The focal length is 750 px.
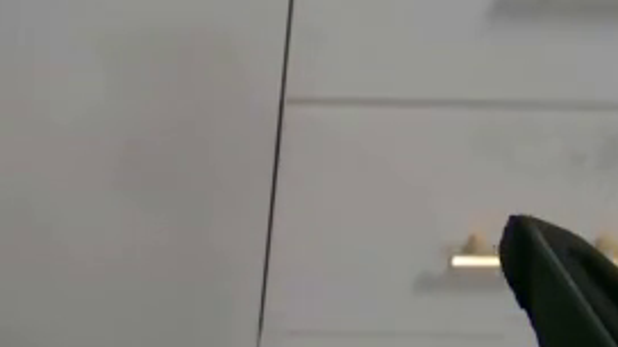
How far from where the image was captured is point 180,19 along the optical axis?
1.495 feet

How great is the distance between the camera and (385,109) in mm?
519

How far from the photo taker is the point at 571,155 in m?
0.565

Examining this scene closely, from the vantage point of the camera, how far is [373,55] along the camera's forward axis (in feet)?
1.610

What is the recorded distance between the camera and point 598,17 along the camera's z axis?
49.6 cm

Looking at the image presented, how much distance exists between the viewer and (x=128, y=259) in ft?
1.920

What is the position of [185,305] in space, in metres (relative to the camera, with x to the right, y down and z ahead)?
(-0.106, 0.112, 0.628)

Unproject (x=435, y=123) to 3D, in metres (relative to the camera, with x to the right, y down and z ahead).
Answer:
(0.081, -0.032, 0.532)

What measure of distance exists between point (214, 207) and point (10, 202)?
0.153m

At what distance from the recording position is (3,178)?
517 mm

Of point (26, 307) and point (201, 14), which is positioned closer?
point (201, 14)

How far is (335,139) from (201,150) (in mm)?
92

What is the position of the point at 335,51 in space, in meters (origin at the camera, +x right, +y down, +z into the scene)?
(0.013, -0.075, 0.484)

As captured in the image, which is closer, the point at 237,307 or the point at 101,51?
the point at 101,51

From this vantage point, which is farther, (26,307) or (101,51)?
(26,307)

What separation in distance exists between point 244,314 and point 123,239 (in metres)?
0.135

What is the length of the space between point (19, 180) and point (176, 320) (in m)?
0.198

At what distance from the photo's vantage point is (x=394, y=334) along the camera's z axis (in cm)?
67.9

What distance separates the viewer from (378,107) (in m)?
0.517

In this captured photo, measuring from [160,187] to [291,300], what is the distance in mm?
167

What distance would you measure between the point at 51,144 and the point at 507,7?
11.90 inches
